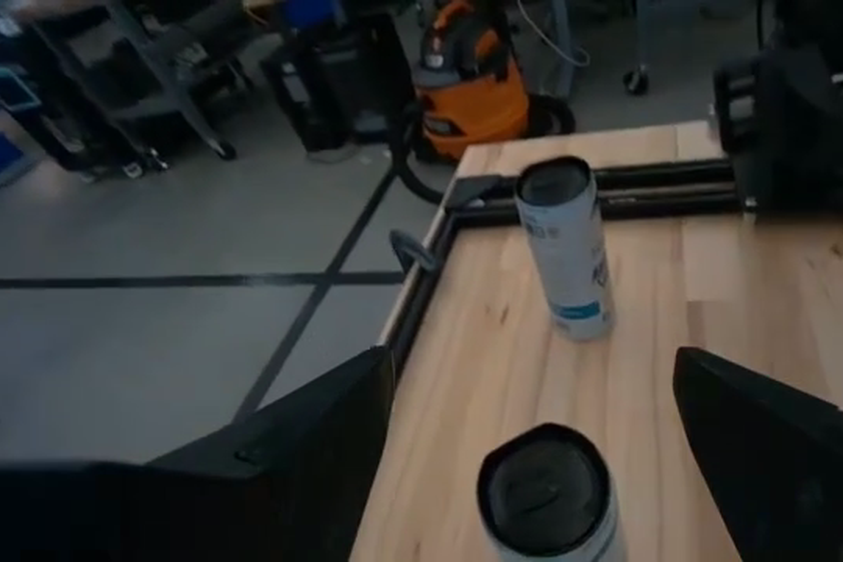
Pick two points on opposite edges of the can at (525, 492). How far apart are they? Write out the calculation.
True size ≈ 5.4 cm
Edge pixels: (476, 492), (611, 492)
Size in the image = 611 - 476 = 135 px
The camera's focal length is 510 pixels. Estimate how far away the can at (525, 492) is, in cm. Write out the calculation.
Distance = focal length * true size / size in the image = 510 * 5.4 / 135 = 20.4 cm
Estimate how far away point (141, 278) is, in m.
2.424
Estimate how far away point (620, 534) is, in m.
0.219
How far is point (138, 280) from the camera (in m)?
2.420
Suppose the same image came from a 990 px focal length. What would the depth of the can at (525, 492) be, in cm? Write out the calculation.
Distance = focal length * true size / size in the image = 990 * 5.4 / 135 = 39.6 cm
